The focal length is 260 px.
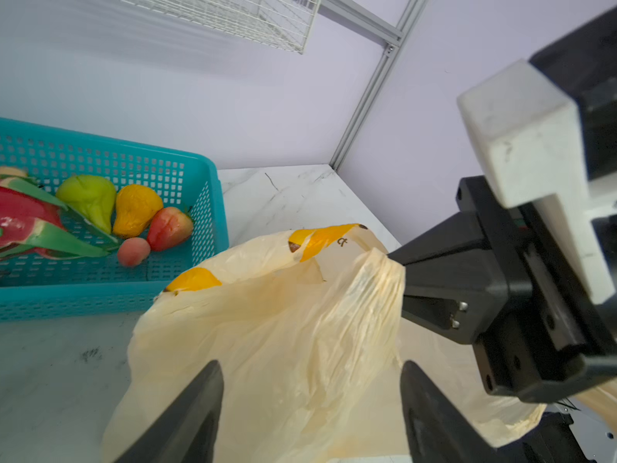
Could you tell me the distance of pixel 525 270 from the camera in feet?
0.38

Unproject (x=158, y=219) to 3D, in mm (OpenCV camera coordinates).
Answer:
(-241, -19, 425)

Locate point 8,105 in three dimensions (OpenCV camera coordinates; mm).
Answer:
(-426, -168, 374)

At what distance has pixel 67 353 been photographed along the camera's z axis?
311 mm

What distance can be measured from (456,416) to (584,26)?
10.4cm

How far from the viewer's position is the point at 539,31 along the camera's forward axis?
51.4 cm

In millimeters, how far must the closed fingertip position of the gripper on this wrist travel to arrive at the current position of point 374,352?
48

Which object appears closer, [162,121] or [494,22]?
[162,121]

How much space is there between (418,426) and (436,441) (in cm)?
1.2

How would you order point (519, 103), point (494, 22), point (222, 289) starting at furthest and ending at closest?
1. point (494, 22)
2. point (222, 289)
3. point (519, 103)

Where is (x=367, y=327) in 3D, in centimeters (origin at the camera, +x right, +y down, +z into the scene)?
(3.0, 4.5, 13.0)

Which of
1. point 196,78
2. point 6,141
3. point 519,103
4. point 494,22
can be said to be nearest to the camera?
point 519,103

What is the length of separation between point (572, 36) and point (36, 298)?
38.5 cm

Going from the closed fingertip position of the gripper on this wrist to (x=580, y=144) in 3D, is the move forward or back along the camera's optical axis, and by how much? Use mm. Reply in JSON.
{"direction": "back", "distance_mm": 32}

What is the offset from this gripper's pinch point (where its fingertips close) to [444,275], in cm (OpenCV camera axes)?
(6.4, -3.0, 3.0)

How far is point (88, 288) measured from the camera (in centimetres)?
26.6

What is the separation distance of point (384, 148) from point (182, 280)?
77.4cm

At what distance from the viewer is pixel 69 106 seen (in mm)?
414

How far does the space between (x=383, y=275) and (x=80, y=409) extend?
35.6 centimetres

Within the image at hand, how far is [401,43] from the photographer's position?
0.70m

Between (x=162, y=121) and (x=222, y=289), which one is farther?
(x=162, y=121)

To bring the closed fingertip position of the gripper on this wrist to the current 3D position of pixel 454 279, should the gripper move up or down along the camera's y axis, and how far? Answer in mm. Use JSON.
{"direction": "up", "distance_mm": 29}

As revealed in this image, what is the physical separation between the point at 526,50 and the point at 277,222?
0.64 m

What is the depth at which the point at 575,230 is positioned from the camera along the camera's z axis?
0.08 meters

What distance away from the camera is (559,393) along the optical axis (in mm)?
108

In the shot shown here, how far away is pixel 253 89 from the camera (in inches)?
22.69

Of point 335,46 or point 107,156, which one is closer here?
point 107,156
